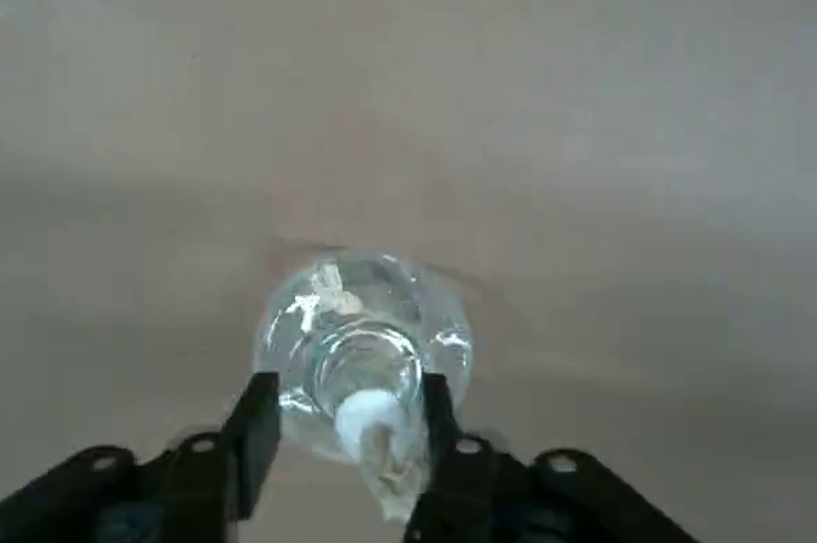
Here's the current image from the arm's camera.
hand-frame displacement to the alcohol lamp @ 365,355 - Right: 4 mm, up: 10 mm, forward: 9 mm.
